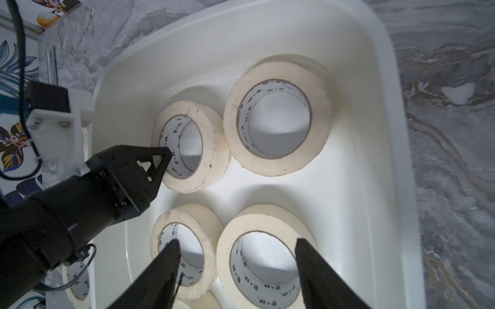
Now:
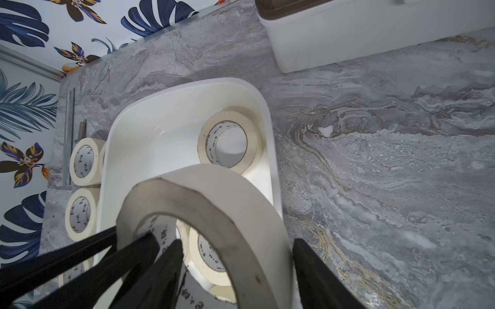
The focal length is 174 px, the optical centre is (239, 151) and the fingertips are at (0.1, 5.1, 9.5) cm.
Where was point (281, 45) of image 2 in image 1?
out of view
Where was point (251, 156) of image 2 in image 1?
[320, 138]
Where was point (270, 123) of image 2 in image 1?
[393, 64]
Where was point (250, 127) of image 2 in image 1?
[315, 87]
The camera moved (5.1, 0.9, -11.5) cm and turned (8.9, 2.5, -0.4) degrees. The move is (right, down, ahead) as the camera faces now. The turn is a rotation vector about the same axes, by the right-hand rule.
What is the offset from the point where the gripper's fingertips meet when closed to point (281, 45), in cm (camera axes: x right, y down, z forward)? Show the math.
Same point in image 1: out of view, so can't triangulate
Depth ≈ 24.6 cm
Right of the camera ≈ 5.9 cm
Down from the camera ≈ -14.1 cm
From the fingertips = (right, down, depth) - fingertips = (5.9, -14.1, 24.6) - (0.1, 5.1, 9.5) = (5.8, -19.2, 15.1) cm
Between the fingers? no
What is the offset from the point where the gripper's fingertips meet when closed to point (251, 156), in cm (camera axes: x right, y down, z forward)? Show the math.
Same point in image 1: (320, 138)
Lens distortion: small
Corrected for the turn = (320, 138) rotated by (-8.9, -2.5, 0.4) degrees = (311, 166)
Parallax in x = 311 - 251 = 60 px
Pixels from centre = 311 - 239 = 72 px
Depth = (focal length · move right - pixels from centre · move ahead) / parallax = (174 · 5.1 - 72 · (-11.5)) / 60 = (887.4 - (-828)) / 60 = 1715.4 / 60 = 28.6 cm
Right of the camera = (x - centre x) · depth / focal length = (251 - 239) · 28.6 / 174 = 2.0 cm
Down from the camera = (y - centre y) · depth / focal length = (156 - 151) · 28.6 / 174 = 0.8 cm
From the fingertips = (right, down, depth) - fingertips = (2.0, 0.8, 28.6) - (0.1, 5.1, 9.5) = (1.9, -4.3, 19.1) cm
Between the fingers? no
